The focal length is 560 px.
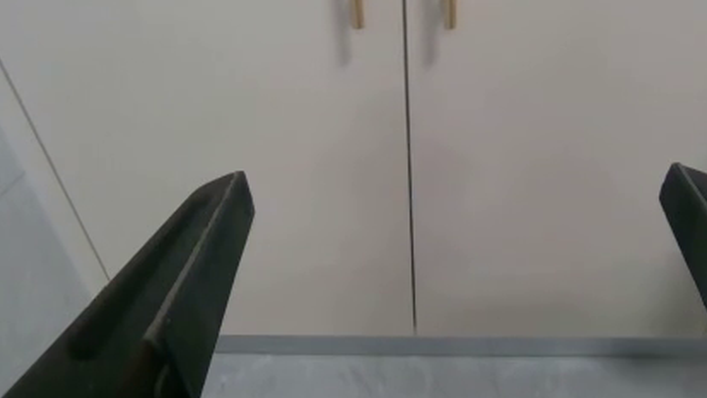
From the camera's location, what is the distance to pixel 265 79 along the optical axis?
574 mm

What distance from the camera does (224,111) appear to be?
602 millimetres

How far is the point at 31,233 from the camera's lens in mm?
694

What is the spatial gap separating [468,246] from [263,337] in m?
0.38

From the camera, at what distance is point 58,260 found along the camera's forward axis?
29.07 inches

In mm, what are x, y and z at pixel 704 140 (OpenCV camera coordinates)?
(374, -62, 549)

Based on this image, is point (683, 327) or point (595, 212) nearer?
point (595, 212)

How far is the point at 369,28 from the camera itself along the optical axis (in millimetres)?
529

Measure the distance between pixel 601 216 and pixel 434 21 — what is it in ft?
1.00

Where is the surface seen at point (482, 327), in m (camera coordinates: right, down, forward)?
(0.182, 0.182, 0.762)

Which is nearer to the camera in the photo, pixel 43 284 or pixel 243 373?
pixel 43 284

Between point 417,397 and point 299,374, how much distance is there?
0.19 metres

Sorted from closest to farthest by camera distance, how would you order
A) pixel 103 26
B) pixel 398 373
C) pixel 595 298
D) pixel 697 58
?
pixel 697 58, pixel 103 26, pixel 595 298, pixel 398 373

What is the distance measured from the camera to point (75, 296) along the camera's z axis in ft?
2.52

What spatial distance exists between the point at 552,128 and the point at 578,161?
0.171 feet

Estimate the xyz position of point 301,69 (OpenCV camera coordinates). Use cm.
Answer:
(-5.1, -12.8, 56.3)

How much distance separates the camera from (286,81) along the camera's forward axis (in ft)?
1.88

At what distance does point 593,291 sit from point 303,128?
0.43 m

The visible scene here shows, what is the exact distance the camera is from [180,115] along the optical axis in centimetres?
61.0

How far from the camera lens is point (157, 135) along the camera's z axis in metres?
0.63

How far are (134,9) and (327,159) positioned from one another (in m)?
0.23

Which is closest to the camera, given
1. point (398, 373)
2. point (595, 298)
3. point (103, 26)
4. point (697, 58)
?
point (697, 58)
